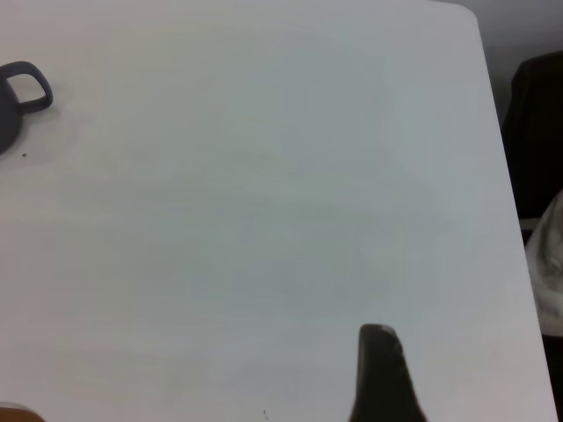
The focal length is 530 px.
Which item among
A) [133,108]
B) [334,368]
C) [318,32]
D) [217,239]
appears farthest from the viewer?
[318,32]

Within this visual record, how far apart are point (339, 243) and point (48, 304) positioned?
0.265 metres

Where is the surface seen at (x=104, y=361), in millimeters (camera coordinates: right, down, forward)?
(-141, 120, 441)

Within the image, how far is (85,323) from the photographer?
0.456 m

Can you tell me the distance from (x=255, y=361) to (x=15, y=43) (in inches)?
17.80

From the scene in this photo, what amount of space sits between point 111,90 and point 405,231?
1.135 ft

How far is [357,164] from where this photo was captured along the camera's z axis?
55.7cm

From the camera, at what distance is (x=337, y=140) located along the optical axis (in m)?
0.572

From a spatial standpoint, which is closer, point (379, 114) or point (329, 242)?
point (329, 242)

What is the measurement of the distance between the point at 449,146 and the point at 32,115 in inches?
17.40

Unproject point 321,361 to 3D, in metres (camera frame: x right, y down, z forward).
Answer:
(0.038, 0.123, 0.452)

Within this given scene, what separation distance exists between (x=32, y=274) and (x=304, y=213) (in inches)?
9.98

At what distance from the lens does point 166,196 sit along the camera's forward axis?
52.3 cm

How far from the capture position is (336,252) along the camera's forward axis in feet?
1.655

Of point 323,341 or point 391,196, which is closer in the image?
point 323,341

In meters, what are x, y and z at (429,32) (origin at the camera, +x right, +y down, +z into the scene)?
(0.189, -0.227, 0.667)

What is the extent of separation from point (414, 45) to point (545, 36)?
0.704ft

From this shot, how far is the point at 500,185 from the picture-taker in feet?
1.823

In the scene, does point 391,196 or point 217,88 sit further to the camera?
point 217,88

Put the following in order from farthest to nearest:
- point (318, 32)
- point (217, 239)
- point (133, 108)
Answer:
point (318, 32) > point (133, 108) > point (217, 239)

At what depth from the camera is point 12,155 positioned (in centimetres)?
53.7

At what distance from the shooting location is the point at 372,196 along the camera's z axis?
21.20 inches

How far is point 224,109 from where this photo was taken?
0.584 m
